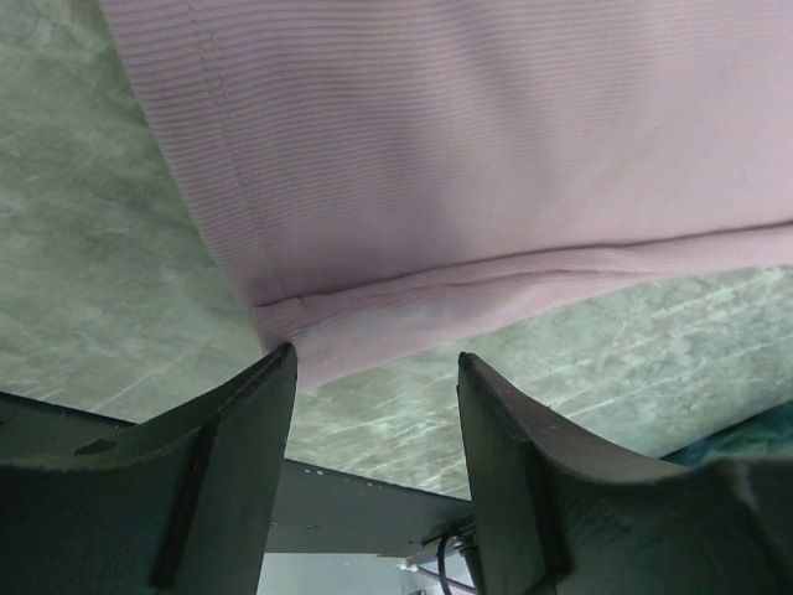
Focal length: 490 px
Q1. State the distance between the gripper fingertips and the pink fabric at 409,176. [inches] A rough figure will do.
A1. 2 inches

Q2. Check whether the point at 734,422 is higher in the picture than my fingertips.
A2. no

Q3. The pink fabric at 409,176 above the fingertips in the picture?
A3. yes

